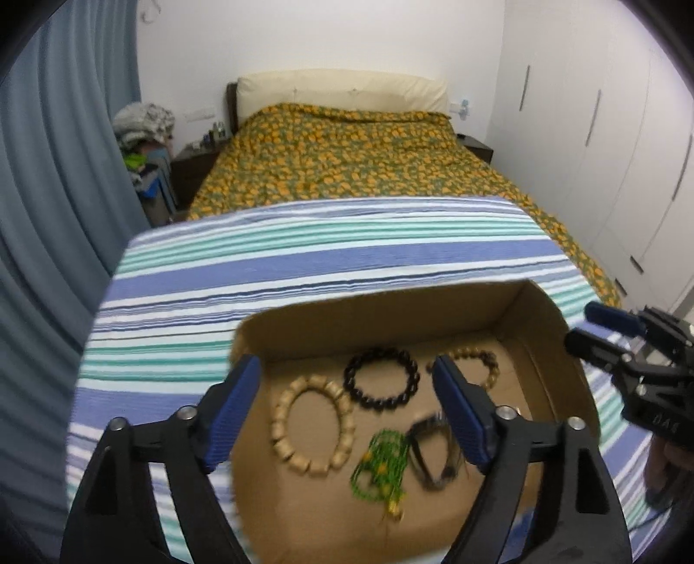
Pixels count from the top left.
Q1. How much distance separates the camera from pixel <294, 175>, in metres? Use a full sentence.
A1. The distance from the camera to pixel <294, 175> is 1.238 metres.

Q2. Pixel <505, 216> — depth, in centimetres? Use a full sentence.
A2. In camera coordinates, pixel <505, 216> has a depth of 49.1 centimetres.

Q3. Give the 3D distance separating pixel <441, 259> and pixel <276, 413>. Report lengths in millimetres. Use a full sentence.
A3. The segment joining pixel <441, 259> and pixel <276, 413> has a length of 307 millimetres.

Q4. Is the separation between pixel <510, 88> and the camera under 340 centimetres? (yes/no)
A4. yes

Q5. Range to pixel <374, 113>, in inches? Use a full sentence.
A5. The camera is separated from pixel <374, 113> by 65.9 inches.

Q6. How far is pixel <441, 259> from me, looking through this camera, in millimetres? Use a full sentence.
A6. The camera is separated from pixel <441, 259> by 384 millimetres.

